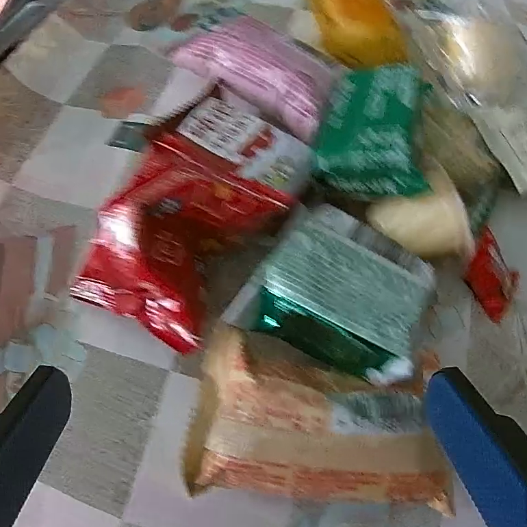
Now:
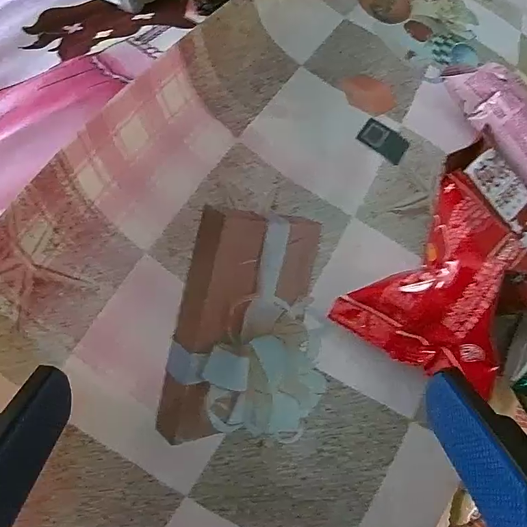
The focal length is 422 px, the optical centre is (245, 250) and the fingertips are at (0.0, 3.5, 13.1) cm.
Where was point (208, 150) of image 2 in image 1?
out of view
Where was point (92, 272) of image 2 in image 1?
out of view
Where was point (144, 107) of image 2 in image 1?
out of view
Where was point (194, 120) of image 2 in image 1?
out of view
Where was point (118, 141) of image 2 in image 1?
out of view
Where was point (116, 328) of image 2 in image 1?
out of view
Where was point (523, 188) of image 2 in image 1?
[256, 119]
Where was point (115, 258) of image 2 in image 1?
out of view
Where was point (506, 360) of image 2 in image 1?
[232, 300]
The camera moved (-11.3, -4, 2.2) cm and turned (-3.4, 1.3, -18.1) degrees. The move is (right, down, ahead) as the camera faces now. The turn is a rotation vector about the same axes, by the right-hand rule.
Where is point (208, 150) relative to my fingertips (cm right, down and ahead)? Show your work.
Match in image 1: out of view, so can't triangulate
Depth ≈ 17.2 cm
Right of the camera = (x − centre x) × depth / focal length = (208 − 245) × 17.2 / 422 = -1.5 cm
Down from the camera = (y − centre y) × depth / focal length = (150 − 250) × 17.2 / 422 = -4.1 cm
From the fingertips = (right, down, depth) − fingertips = (-1.5, -4.1, 17.2) − (0.0, 3.5, 13.1) = (-1.5, -7.6, 4.1) cm
Is that point where the fingertips would close? no
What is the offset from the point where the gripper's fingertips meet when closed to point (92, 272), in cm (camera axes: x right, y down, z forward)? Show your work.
Match in image 1: out of view, so can't triangulate
Depth ≈ 14.0 cm
Right of the camera ≈ -5.3 cm
Down from the camera ≈ 0.7 cm
From the fingertips = (right, down, depth) − fingertips = (-5.3, 0.7, 14.0) − (0.0, 3.5, 13.1) = (-5.3, -2.8, 0.9) cm
Is that point where the fingertips would close? no
